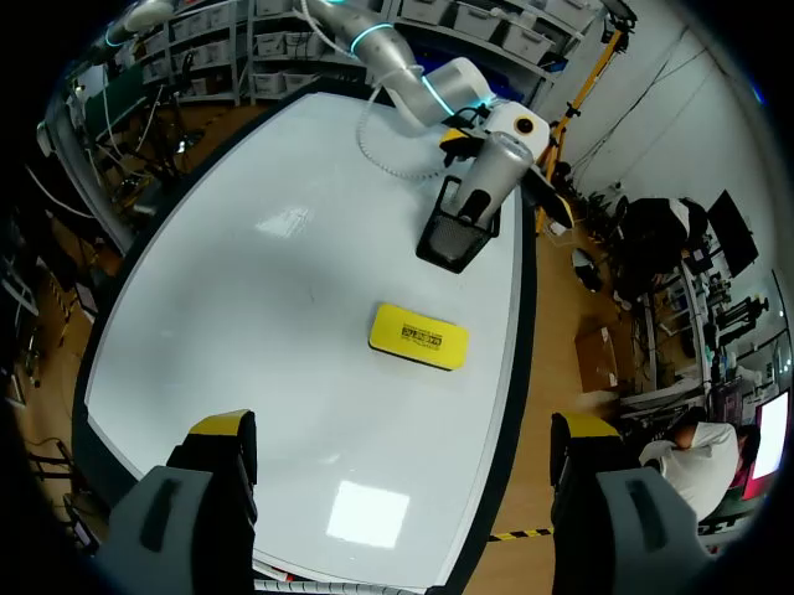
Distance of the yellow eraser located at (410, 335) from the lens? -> about 28.4 centimeters
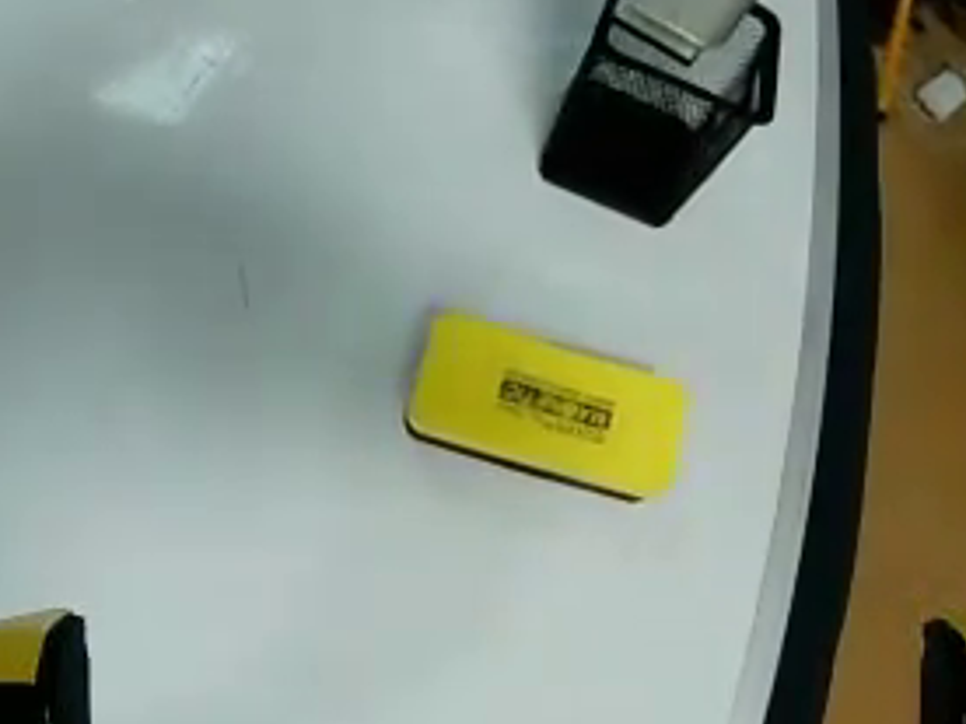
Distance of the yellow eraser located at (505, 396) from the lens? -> about 28.3 centimeters
